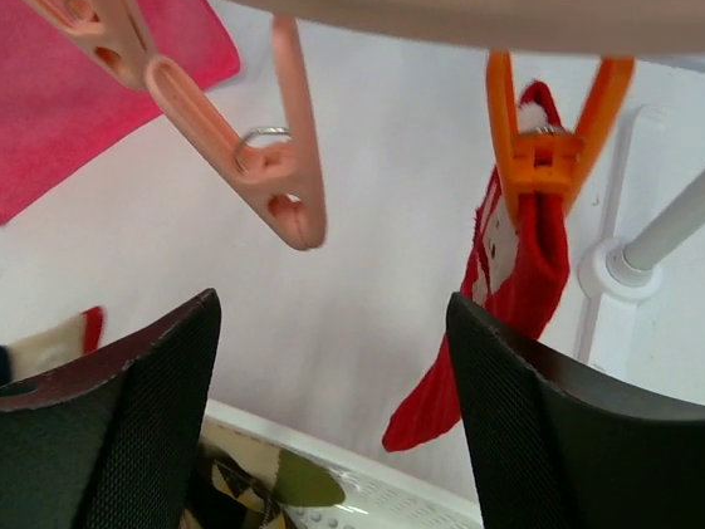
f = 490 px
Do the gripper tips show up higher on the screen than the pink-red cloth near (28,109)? No.
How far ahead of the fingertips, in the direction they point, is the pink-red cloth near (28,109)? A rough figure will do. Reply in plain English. Along the gripper's pointing direction, the pink-red cloth near (28,109) lies ahead of the fingertips by 0.28 metres.
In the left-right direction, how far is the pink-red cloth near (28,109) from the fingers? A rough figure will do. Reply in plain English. The horizontal offset in the image from the tool tip to the pink-red cloth near (28,109) is 0.27 metres to the left.
